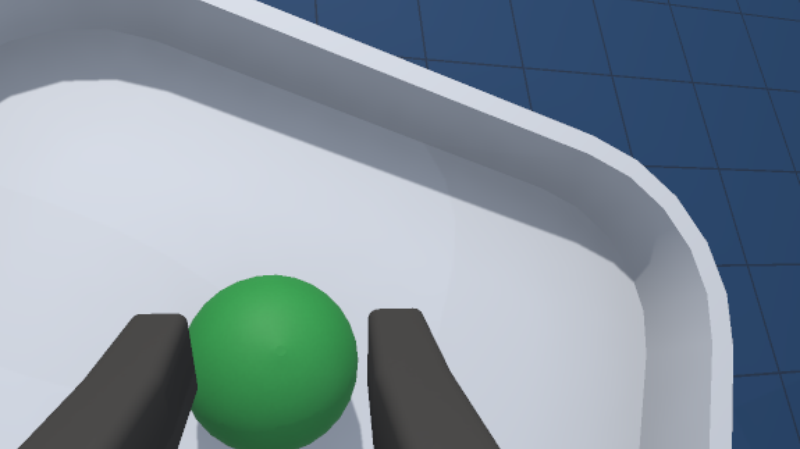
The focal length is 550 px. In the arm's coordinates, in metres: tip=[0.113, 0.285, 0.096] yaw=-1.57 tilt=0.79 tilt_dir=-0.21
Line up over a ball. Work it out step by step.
Ball: pixel (272, 364)
Spot straight below the gripper: (275, 358)
Gap right in the picture ≈ -0.001 m
Gap up in the picture ≈ -0.001 m
Picture right, in the arm's axes = (cos(yaw), sin(yaw)) = (cos(-1.57), sin(-1.57)) = (0.001, -1.000)
Picture up, in the arm's axes = (-sin(yaw), cos(yaw)) = (1.000, 0.001)
Move = gap right * picture right + gap up * picture up = -0.001 * (0.001, -1.000) + (-0.001) * (1.000, 0.001) = (-0.001, 0.001) m
Goal = tip + move = (0.113, 0.285) + (-0.001, 0.001) = (0.112, 0.286) m
Distance to move = sqrt((-0.001)^2 + 0.001^2) = 0.001 m
Lined up before moving (within 0.02 m)? 0.001 < 0.02, so yes
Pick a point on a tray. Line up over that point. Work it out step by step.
Tray: pixel (312, 180)
Spot straight below the gripper: (275, 358)
Gap right in the picture ≈ 0.014 m
Gap up in the picture ≈ 0.057 m
Picture right, in the arm's axes = (cos(yaw), sin(yaw)) = (cos(-1.57), sin(-1.57)) = (0.001, -1.000)
Picture up, in the arm's axes = (-sin(yaw), cos(yaw)) = (1.000, 0.001)
Move = gap right * picture right + gap up * picture up = 0.014 * (0.001, -1.000) + 0.057 * (1.000, 0.001) = (0.057, -0.014) m
Goal = tip + move = (0.113, 0.285) + (0.057, -0.014) = (0.170, 0.271) m
Distance to move = sqrt(0.057^2 + (-0.014)^2) = 0.059 m
Lined up before moving (within 0.02 m)? 0.059 >= 0.02, so no
